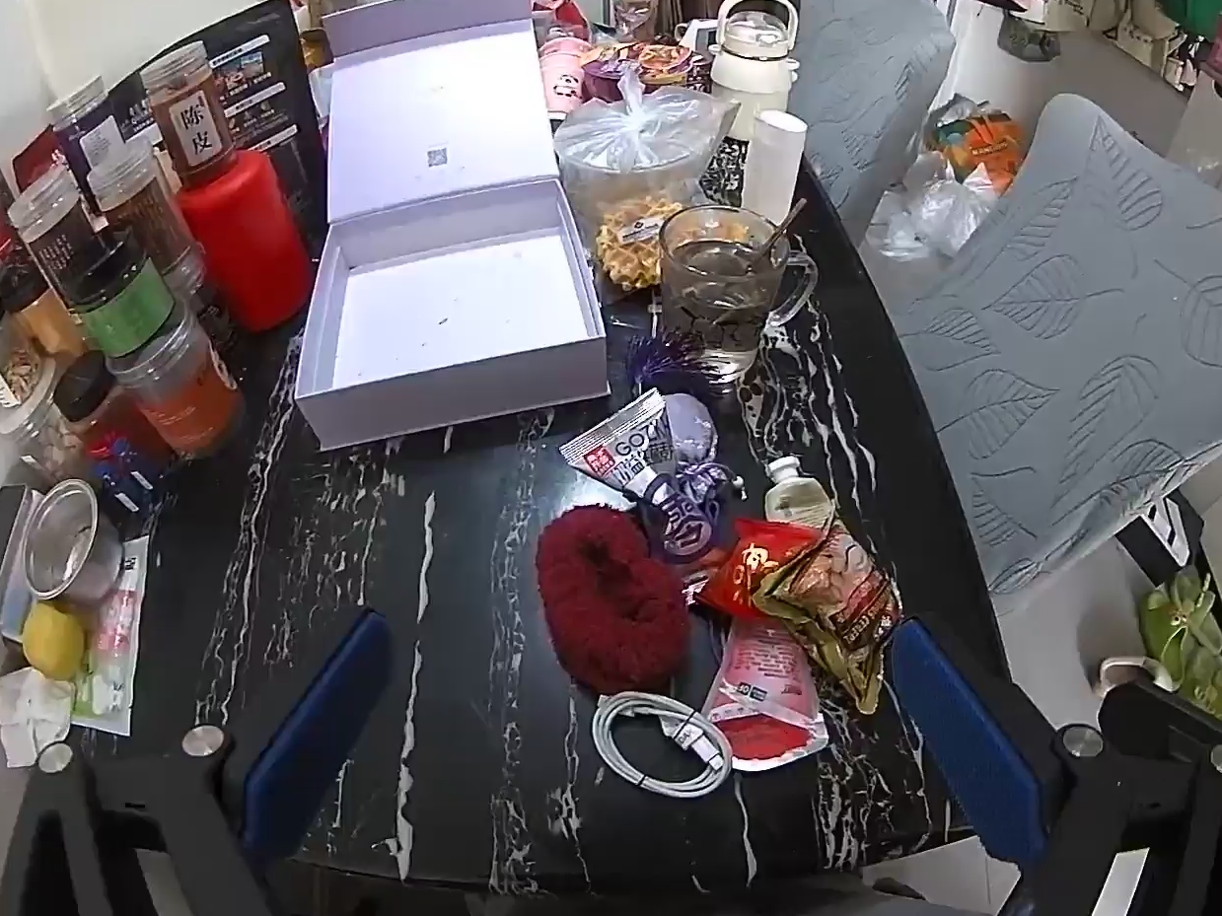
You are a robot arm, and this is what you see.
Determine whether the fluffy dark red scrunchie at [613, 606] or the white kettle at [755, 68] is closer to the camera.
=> The fluffy dark red scrunchie.
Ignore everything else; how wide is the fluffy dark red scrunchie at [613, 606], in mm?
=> 72mm.
